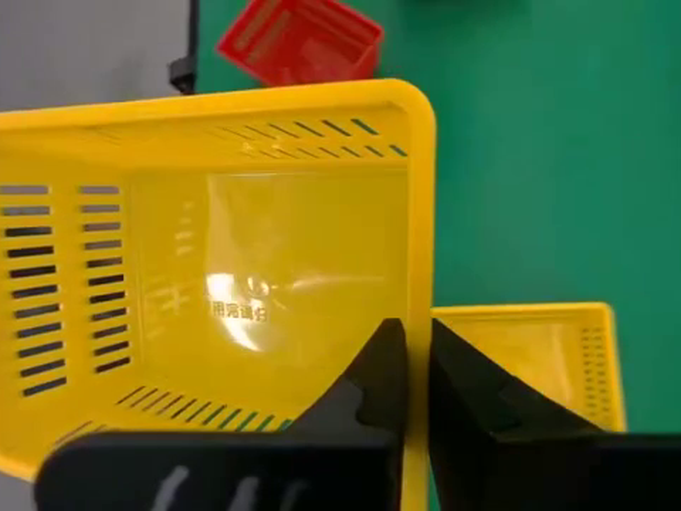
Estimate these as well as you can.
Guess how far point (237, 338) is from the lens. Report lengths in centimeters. Looks like 19.3 cm.
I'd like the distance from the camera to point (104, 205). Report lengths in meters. 0.185 m.
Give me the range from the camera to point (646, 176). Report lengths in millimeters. Estimated at 402 mm.
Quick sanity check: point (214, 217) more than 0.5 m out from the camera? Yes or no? no
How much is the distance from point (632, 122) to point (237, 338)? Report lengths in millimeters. About 417 mm.
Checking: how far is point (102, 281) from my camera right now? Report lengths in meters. Depth: 0.188 m.
